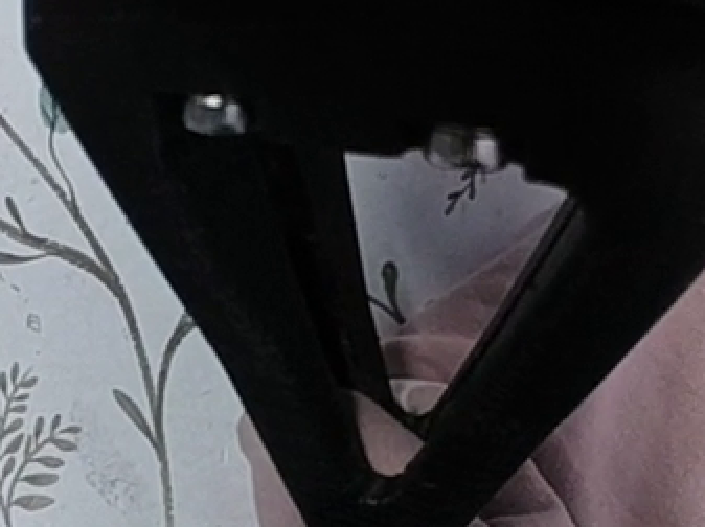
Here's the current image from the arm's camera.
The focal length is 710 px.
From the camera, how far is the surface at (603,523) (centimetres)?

About 10.1 cm

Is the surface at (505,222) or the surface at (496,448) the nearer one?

The surface at (496,448)

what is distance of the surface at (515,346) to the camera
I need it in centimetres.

About 6.2 cm

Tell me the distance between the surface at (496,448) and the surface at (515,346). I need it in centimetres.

About 1.5 cm

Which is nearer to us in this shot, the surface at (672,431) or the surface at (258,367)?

The surface at (258,367)

